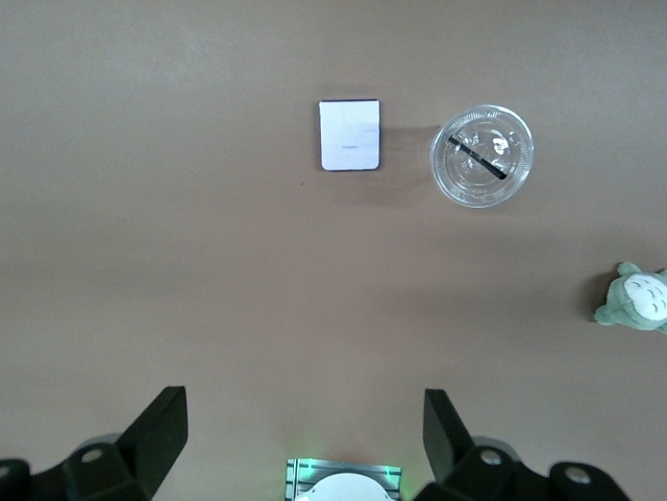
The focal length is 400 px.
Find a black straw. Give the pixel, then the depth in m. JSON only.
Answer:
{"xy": [482, 156], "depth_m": 0.398}

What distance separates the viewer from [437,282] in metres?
0.583

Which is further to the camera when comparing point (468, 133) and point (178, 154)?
point (178, 154)

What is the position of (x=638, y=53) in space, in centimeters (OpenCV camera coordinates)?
(36.8, -24.1, 48.7)

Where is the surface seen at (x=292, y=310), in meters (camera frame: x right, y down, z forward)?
(-0.065, 0.087, 0.603)

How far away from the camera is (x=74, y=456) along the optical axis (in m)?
0.105

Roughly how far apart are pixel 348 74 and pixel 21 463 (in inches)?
19.42

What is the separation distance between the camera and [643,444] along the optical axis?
25.85 inches

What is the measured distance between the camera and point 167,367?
2.101 ft

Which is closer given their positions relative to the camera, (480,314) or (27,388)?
(480,314)

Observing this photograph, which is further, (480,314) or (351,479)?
(351,479)

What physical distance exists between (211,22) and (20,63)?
25.2 centimetres

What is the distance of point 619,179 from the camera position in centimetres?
53.2

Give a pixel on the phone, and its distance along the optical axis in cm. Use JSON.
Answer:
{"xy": [349, 135], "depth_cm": 51.2}

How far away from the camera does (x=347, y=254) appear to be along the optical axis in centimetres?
57.4

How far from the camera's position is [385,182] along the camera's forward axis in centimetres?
54.3

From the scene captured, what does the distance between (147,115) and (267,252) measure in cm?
23.8

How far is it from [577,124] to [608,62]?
0.077 meters

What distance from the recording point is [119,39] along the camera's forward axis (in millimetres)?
497

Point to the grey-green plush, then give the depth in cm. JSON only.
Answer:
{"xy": [635, 299], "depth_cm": 51.6}
